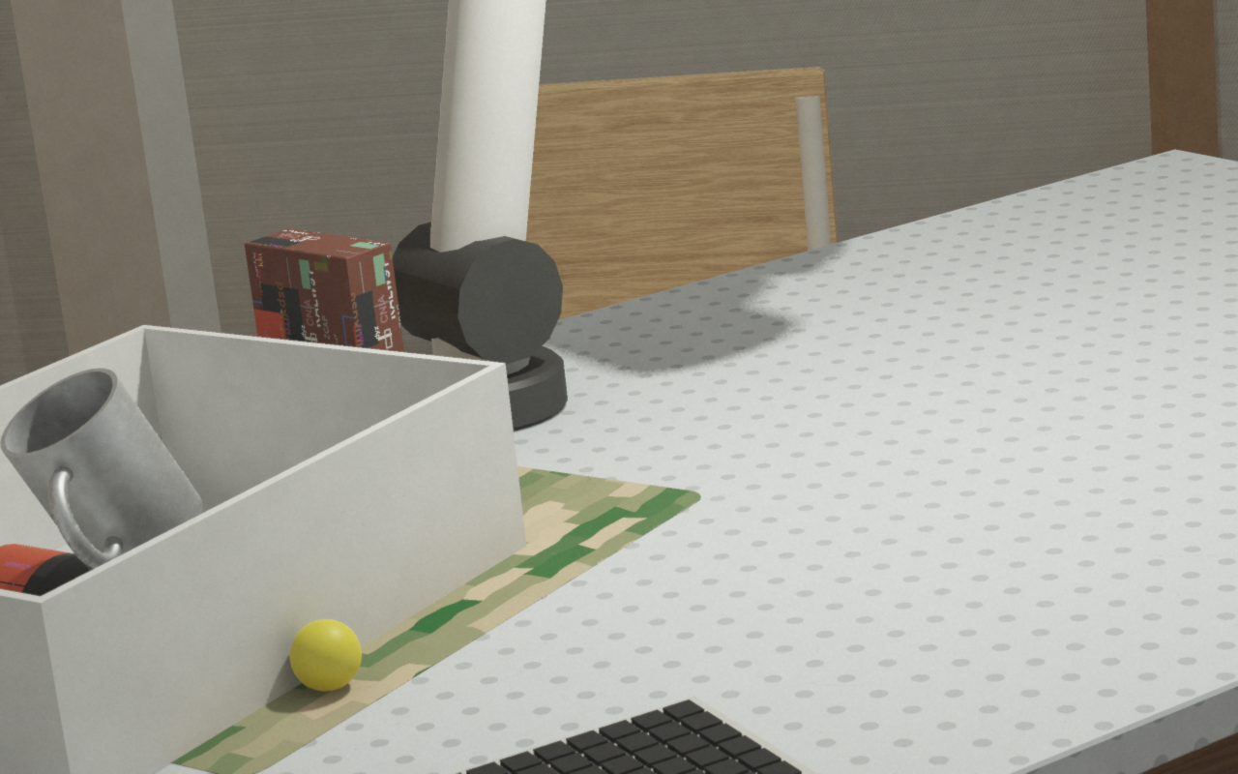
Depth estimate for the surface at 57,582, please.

1.57 meters

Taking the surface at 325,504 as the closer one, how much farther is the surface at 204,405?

0.28 meters

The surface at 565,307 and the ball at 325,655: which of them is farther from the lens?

The surface at 565,307

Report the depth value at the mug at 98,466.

1.51 meters

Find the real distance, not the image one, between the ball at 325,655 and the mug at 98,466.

0.16 meters

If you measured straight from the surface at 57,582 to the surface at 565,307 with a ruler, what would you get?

1.80 meters

